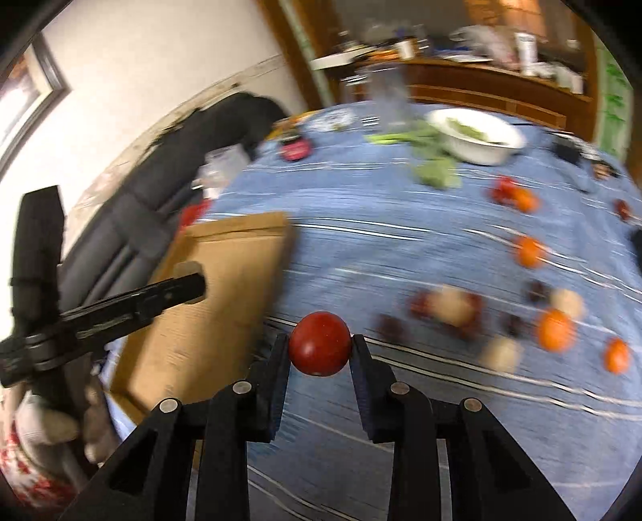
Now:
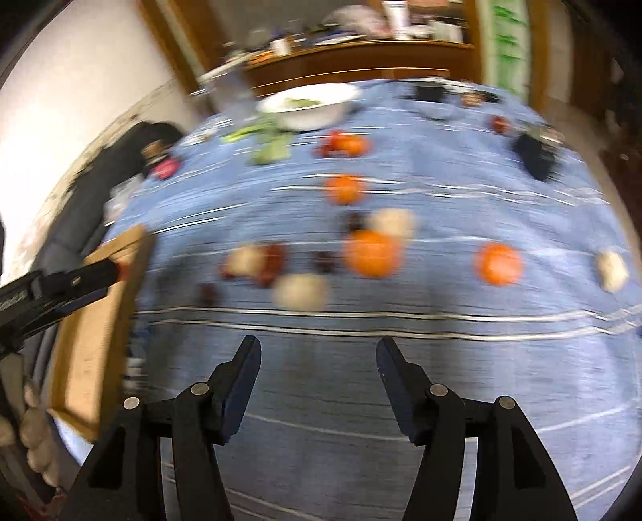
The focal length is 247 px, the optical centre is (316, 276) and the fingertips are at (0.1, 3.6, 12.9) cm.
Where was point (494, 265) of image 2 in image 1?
[614, 356]
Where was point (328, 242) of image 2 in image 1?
[513, 303]
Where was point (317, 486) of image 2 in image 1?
out of view
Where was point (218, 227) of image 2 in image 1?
[402, 251]
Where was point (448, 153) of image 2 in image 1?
[594, 235]
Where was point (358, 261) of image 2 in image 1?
[539, 331]
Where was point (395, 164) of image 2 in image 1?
[559, 236]
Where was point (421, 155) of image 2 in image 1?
[581, 234]
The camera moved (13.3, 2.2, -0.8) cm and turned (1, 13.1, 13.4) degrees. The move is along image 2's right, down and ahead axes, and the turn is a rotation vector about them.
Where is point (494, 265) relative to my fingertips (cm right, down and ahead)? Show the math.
Match in image 1: (614, 356)
Lens distortion: too large to triangulate
Depth by eye ≈ 14.8 cm
Right of the camera ≈ 13.2 cm
Down from the camera ≈ -0.8 cm
From the fingertips = (right, down, depth) − fingertips = (13.2, -0.8, 14.8) − (0.1, 3.6, 12.9) = (13.1, -4.4, 1.9) cm
If I closed now, would that point be between the fingertips? no
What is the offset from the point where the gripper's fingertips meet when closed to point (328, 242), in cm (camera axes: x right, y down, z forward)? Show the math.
Match in image 1: (513, 303)
Lens distortion: too large to triangulate
Depth by eye ≈ 22.4 cm
Right of the camera = (x − centre x) × depth / focal length = (328 − 316) × 22.4 / 247 = 1.1 cm
Down from the camera = (y − centre y) × depth / focal length = (242 − 276) × 22.4 / 247 = -3.1 cm
From the fingertips = (right, down, depth) − fingertips = (1.1, -3.1, 22.4) − (0.1, 3.6, 12.9) = (1.0, -6.7, 9.5) cm
If I closed now, would that point be between the fingertips? no
